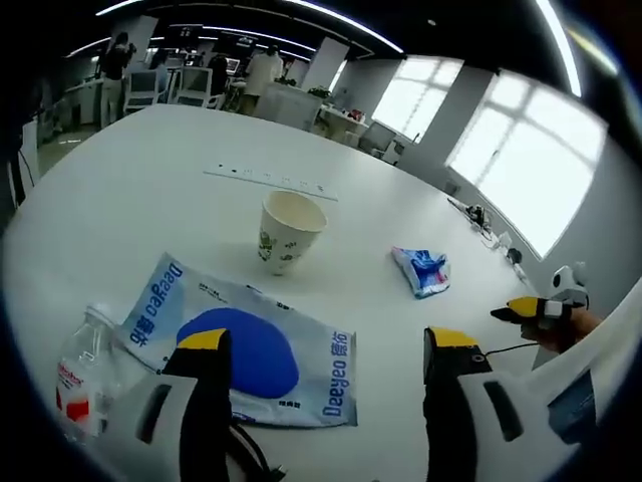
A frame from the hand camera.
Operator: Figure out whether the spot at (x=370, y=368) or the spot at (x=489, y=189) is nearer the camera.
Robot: Looks like the spot at (x=370, y=368).
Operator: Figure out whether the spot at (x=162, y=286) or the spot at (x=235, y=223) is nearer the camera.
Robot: Looks like the spot at (x=162, y=286).
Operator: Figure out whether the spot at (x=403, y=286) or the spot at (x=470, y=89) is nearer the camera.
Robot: Looks like the spot at (x=403, y=286).
